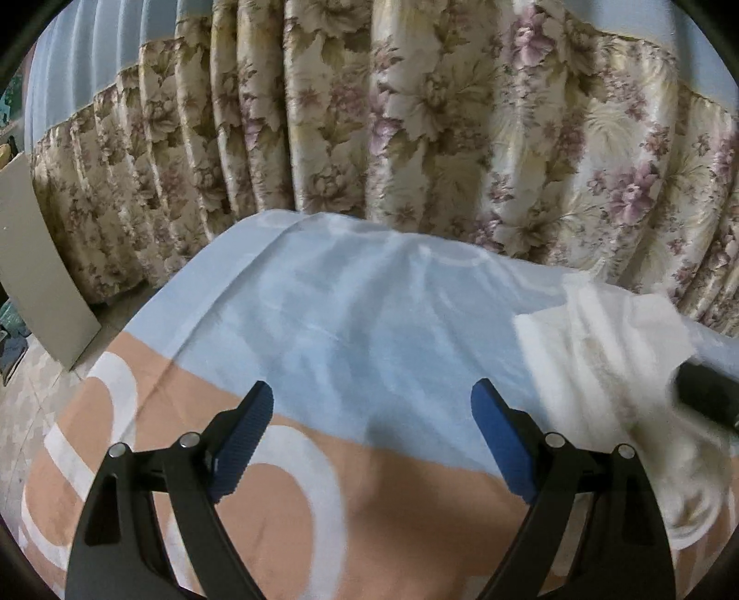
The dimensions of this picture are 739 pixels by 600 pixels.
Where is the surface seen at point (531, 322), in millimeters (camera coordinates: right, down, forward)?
(127, 15, 199)

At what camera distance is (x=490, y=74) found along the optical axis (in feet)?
1.102

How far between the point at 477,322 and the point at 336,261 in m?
0.135

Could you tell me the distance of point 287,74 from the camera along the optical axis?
1.134 ft

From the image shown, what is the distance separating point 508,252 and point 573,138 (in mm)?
268

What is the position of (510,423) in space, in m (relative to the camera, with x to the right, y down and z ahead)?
(0.046, 0.039, 0.079)

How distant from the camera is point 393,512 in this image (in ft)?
0.387

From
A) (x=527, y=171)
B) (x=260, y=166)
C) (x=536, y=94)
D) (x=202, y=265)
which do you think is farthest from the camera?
(x=260, y=166)

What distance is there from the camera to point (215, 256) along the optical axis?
0.260 meters

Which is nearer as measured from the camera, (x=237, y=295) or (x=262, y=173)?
(x=237, y=295)

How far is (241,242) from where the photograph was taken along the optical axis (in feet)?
0.912

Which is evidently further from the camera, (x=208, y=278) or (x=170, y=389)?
(x=208, y=278)

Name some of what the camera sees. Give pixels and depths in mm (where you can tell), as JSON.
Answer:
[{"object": "bedsheet", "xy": [350, 333], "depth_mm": 204}, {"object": "floral curtain", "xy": [415, 138], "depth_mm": 372}, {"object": "grey board", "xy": [33, 276]}]

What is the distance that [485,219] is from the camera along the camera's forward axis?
481 millimetres

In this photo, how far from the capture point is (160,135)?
0.454 metres

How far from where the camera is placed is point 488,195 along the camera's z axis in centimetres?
45.4

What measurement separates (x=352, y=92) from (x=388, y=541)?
0.594 meters

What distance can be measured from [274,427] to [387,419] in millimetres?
68
